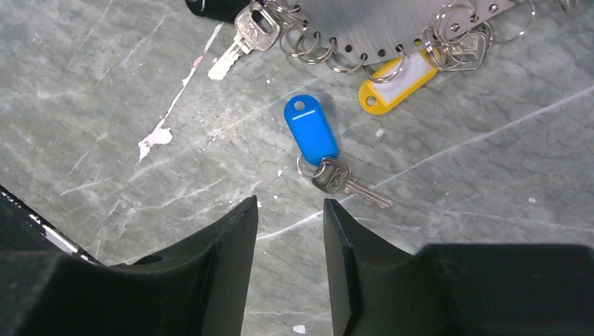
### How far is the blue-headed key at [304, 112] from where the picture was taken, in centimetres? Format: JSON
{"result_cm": 17.5}

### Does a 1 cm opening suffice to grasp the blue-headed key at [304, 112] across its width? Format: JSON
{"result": false}

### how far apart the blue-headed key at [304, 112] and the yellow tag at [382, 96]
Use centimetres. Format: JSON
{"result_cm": 4.6}

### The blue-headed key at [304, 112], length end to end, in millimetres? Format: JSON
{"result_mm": 40}

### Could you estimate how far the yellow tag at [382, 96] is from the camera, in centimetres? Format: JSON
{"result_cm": 17.5}

